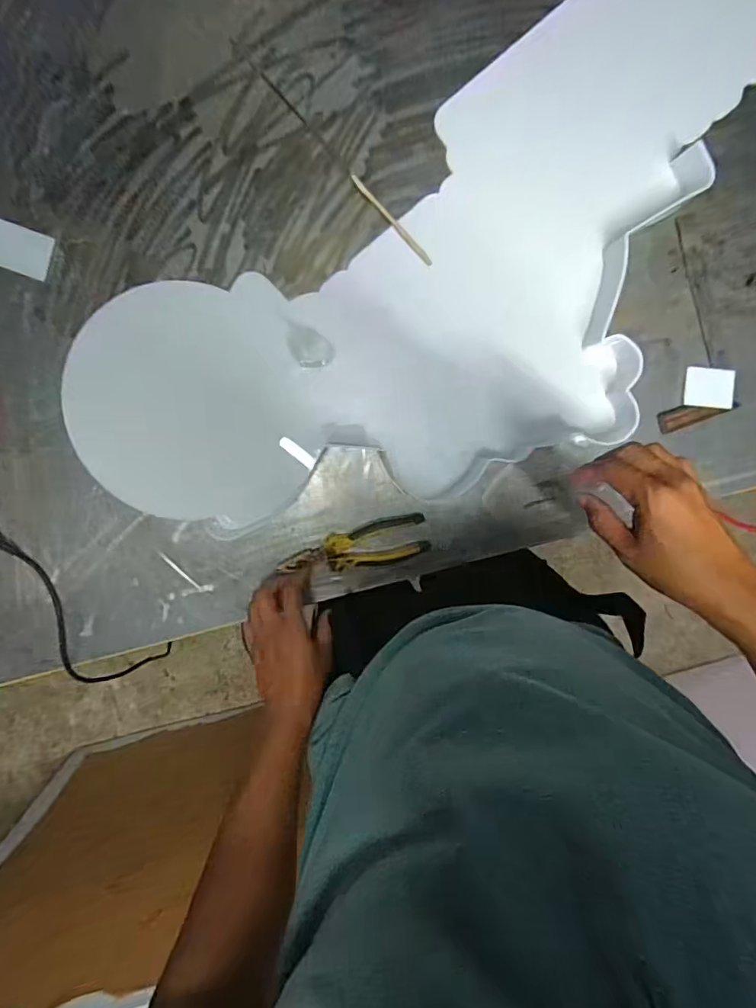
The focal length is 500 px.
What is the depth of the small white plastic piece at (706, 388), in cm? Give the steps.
Opposite edges: (683, 388), (735, 388)
True size across the line of sight ≈ 6.8 cm
Apparent size = 735 - 683 = 52 px
Distance from the camera = focal length * true size / apparent size = 500 * 6.8 / 52 = 65.4 cm
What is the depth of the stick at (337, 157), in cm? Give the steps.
Opposite edges: (230, 41), (430, 265)
True size across the line of sight ≈ 35.1 cm
Apparent size = sqrt((430 - 230)^2 + (265 - 41)^2) = 300 px
Distance from the camera = focal length * true size / apparent size = 500 * 35.1 / 300 = 58.5 cm
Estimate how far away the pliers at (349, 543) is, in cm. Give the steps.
Opposite edges: (277, 571), (429, 541)
True size across the line of sight ≈ 19.7 cm
Apparent size = sqrt((429 - 277)^2 + (571 - 541)^2) = 155 px
Distance from the camera = focal length * true size / apparent size = 500 * 19.7 / 155 = 63.5 cm
